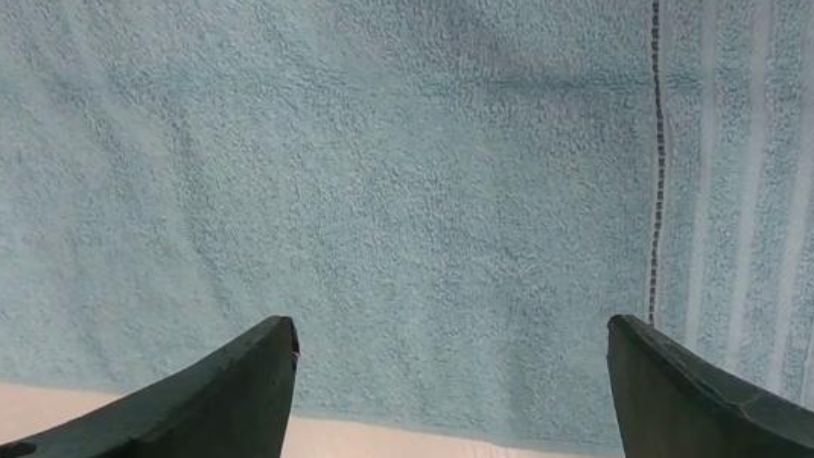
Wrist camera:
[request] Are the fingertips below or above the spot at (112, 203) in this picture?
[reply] Below.
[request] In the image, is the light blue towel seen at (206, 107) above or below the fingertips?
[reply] Above.
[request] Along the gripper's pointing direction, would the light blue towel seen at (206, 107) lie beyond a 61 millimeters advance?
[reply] Yes.
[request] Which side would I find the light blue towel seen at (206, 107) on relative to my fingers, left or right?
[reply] Left.
